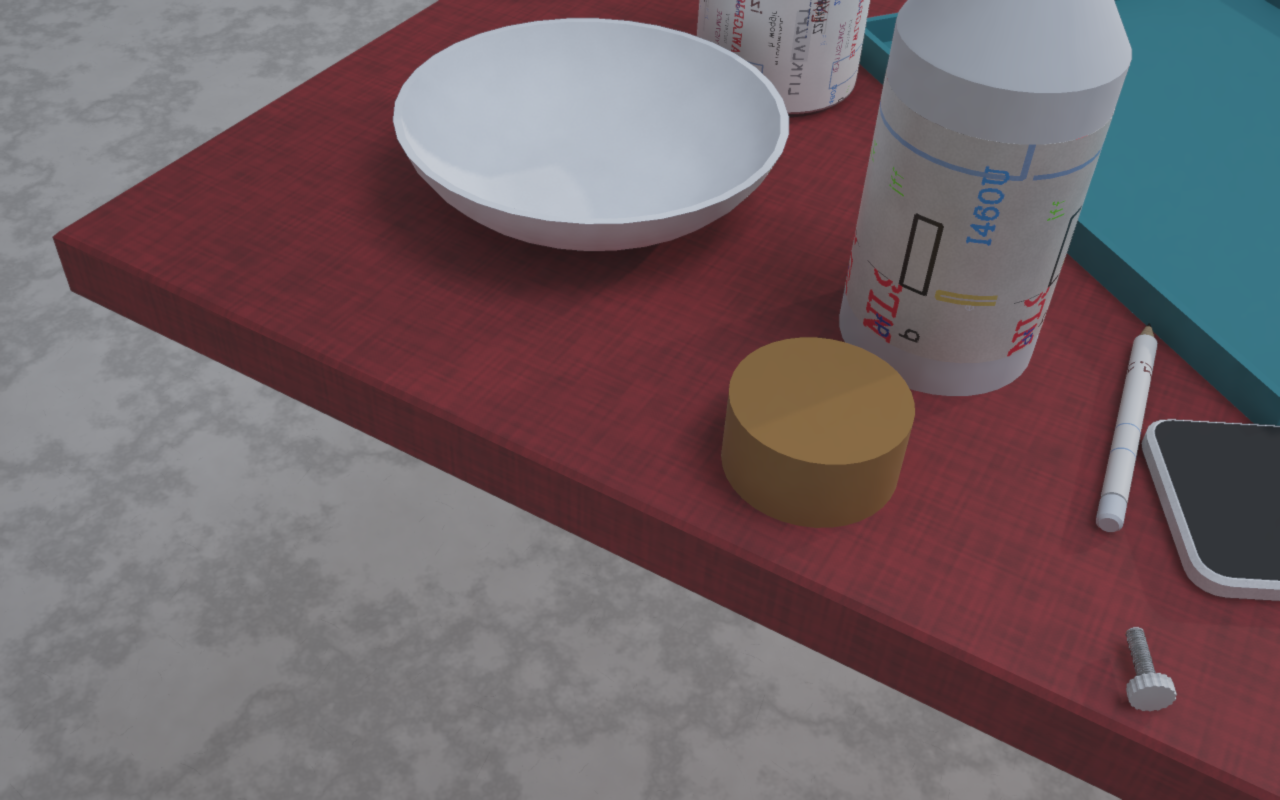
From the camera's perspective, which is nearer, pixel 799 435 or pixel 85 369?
pixel 799 435

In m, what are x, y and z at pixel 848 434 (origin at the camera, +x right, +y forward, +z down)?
(0.062, 0.371, 0.010)

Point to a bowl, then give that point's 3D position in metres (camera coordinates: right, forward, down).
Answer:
[591, 131], at (-0.021, 0.533, -0.114)

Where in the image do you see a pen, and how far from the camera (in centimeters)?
[1127, 433], 40.5 centimeters

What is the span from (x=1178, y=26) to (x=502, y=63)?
13.64 inches

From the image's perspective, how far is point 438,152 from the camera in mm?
492

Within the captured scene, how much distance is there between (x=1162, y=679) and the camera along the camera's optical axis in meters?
0.331

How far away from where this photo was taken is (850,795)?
1.015 meters

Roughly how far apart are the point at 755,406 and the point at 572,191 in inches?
6.32

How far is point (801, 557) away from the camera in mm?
372

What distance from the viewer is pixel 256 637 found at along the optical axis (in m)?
1.103

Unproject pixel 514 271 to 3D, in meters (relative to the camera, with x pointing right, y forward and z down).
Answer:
(-0.047, 0.467, -0.048)

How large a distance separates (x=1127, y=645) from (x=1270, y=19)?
0.431 metres

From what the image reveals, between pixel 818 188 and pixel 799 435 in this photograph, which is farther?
pixel 818 188

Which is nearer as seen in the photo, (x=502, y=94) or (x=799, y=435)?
(x=799, y=435)

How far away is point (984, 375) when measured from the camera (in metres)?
0.422

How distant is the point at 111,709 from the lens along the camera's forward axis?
41.13 inches

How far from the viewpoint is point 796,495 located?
373 millimetres

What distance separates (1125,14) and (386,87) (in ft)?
1.221
